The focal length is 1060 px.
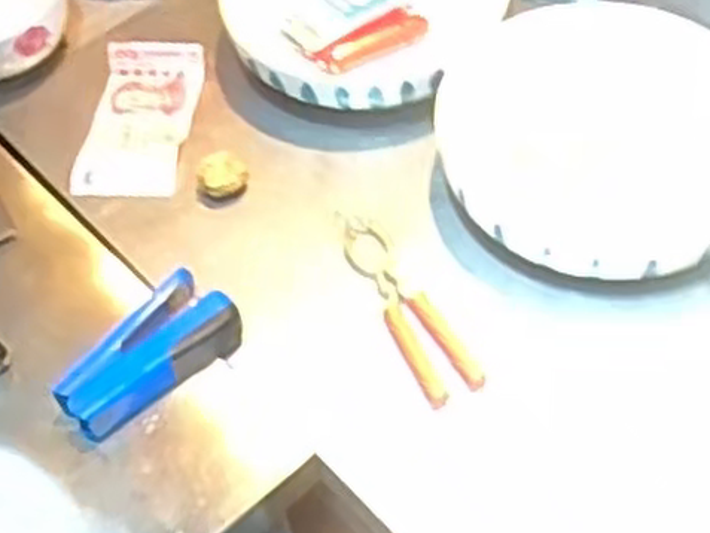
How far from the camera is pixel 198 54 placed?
879 millimetres

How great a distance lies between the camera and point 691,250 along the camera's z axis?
66.7 centimetres

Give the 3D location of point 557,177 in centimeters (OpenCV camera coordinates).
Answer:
(13.7, -6.0, 71.1)

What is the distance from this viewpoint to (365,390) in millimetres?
689

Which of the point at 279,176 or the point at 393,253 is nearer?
the point at 393,253

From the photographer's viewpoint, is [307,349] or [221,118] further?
[221,118]

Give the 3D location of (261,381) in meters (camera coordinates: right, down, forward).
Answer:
(-0.061, 0.075, 0.692)

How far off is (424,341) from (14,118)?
0.403m

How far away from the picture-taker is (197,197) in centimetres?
79.4

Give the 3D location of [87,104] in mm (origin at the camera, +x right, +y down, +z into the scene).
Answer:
(-220, -132, 864)

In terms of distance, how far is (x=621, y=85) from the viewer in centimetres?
74.8

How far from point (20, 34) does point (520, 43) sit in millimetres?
391

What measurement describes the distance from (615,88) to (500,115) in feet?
0.284

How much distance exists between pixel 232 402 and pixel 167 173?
214 millimetres

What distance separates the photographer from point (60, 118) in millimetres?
859

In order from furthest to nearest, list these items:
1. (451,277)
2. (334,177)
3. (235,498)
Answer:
1. (334,177)
2. (451,277)
3. (235,498)

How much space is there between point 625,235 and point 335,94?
0.239 m

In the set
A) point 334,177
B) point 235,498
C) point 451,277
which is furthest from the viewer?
point 334,177

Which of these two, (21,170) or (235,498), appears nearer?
(235,498)

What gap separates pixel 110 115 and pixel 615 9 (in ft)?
1.341

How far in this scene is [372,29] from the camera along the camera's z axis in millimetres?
849

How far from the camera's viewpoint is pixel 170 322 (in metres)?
0.693

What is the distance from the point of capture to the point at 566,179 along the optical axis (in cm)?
71.0
